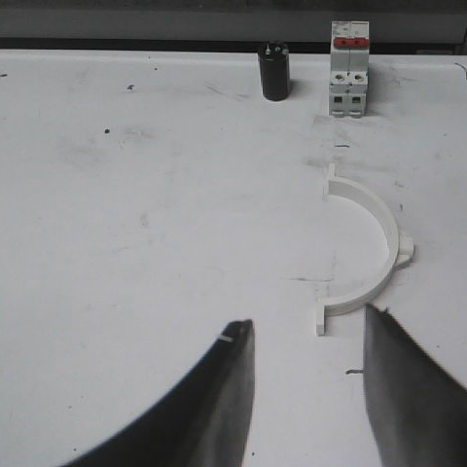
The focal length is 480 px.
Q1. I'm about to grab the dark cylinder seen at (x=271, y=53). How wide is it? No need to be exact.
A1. 3 cm.

